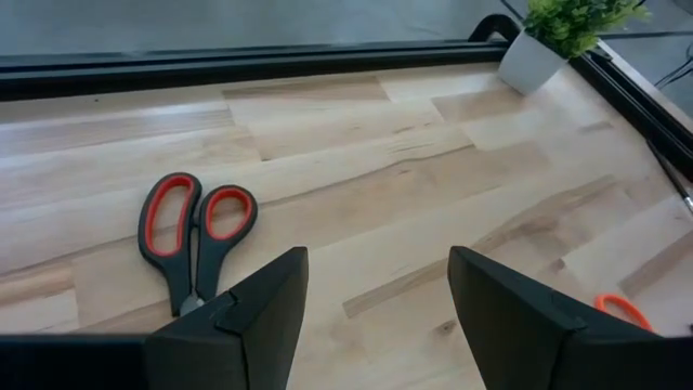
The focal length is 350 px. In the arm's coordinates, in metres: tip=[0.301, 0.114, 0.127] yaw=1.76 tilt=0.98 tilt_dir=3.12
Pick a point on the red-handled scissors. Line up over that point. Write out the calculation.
Red-handled scissors: pixel (207, 256)
Where the gripper would land: (299, 349)
Gap right in the picture: about -0.067 m
Gap up in the picture: about 0.051 m
Picture right, in the arm's axes = (cos(yaw), sin(yaw)) = (cos(1.76), sin(1.76)) = (-0.188, 0.982)
Picture up, in the arm's axes = (-sin(yaw), cos(yaw)) = (-0.982, -0.188)
Move = gap right * picture right + gap up * picture up = -0.067 * (-0.188, 0.982) + 0.051 * (-0.982, -0.188) = (-0.037, -0.075) m
Target = tip + move = (0.301, 0.114) + (-0.037, -0.075) = (0.264, 0.039) m
Distance to move = sqrt((-0.037)^2 + (-0.075)^2) = 0.084 m
Already lined up (within 0.02 m)? 0.084 >= 0.02, so no
